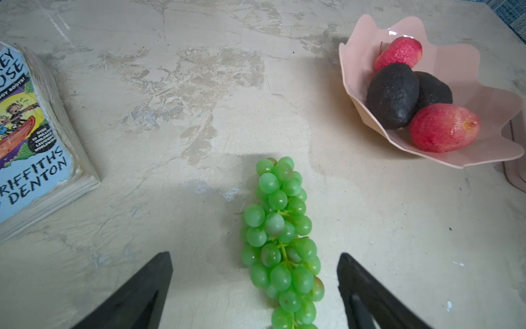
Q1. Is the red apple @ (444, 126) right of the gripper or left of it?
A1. right

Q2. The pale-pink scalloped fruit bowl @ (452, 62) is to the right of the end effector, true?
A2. yes

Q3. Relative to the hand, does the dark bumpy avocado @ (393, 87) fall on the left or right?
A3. right

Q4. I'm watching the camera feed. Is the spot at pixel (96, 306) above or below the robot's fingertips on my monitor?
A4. below

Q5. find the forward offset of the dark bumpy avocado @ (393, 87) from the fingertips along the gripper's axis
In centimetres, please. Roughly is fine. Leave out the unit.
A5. 20

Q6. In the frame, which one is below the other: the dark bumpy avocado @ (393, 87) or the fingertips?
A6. the fingertips

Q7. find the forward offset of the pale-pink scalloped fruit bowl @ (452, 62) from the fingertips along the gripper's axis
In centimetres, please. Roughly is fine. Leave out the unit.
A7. 27

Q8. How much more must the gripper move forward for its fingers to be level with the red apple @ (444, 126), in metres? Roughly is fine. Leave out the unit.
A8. 0.14

